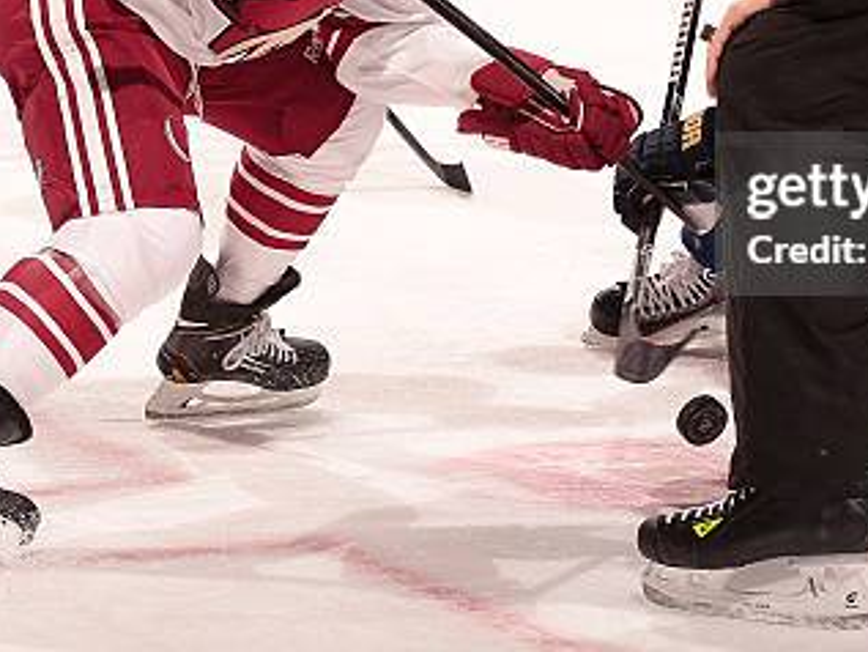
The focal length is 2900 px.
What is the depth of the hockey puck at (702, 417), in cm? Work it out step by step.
Edge pixels: (702, 393), (702, 446)
True size ≈ 6.2 cm
Size in pixels = 446 - 393 = 53 px
Distance from the camera = focal length × true size / size in pixels = 2900 × 6.2 / 53 = 339.2 cm
